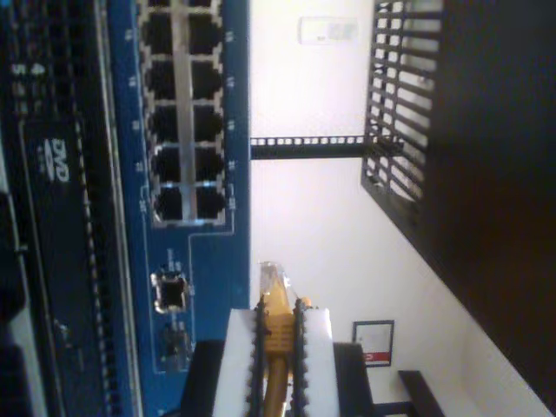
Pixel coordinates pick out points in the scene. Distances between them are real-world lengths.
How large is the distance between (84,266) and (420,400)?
3981mm

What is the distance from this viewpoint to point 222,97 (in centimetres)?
17.8

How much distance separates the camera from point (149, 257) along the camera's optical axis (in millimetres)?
193

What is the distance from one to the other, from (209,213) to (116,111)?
47mm

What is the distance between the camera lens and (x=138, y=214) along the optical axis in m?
0.187

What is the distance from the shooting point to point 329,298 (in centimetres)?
340.0

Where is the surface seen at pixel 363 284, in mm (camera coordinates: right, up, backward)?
(495, -488, -3312)

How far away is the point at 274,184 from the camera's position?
9.448ft

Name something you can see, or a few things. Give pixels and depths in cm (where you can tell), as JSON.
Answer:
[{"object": "port block", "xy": [182, 113], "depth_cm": 17.8}, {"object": "small single port", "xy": [171, 291], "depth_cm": 19.9}, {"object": "yellow-orange cable", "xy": [279, 327]}]

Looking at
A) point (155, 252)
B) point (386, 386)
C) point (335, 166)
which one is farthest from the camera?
point (386, 386)

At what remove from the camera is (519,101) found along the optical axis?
291 mm

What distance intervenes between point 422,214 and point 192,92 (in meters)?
0.309

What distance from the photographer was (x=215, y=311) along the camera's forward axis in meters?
0.205

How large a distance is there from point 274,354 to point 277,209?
2789 mm

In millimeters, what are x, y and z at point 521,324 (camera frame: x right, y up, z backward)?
(132, -65, -296)

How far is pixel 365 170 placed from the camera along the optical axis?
64.6 cm

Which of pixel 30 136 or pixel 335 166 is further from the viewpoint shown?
pixel 335 166

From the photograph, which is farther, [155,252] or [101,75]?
[155,252]
